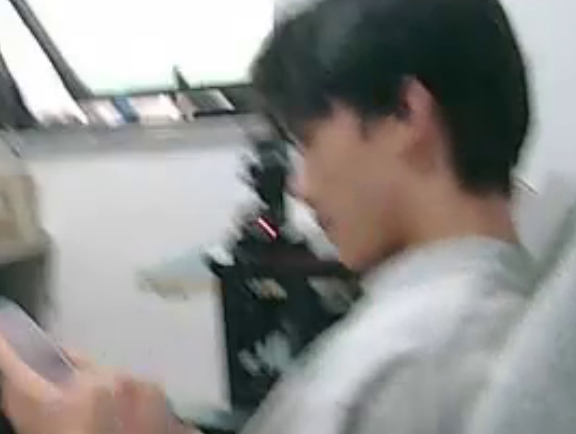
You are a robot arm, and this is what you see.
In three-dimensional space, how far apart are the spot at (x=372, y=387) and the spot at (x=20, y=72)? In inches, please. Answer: 85.2 inches
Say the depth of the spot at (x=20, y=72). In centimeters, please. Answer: 258.7 centimeters
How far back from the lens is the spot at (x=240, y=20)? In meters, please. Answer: 2.309 meters
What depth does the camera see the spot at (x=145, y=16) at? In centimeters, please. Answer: 241.2 centimeters
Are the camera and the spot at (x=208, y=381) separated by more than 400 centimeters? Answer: no
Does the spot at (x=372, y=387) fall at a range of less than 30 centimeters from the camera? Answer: no
